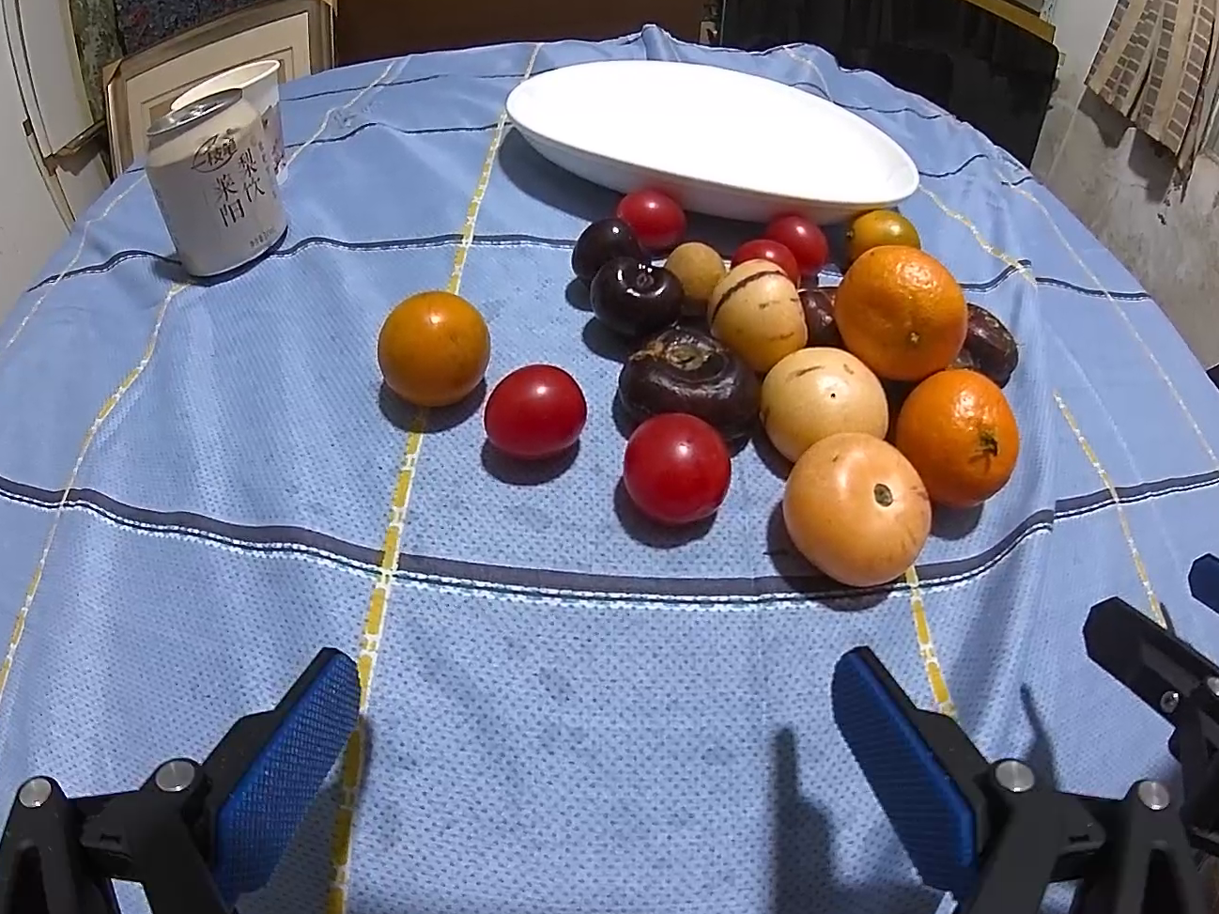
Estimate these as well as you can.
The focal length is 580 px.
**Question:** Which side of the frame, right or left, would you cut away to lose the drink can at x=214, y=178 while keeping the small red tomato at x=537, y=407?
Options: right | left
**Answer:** left

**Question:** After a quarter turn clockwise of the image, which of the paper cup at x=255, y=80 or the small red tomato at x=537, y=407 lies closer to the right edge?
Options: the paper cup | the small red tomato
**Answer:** the paper cup

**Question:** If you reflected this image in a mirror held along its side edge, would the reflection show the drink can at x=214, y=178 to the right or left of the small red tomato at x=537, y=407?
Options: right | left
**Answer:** right

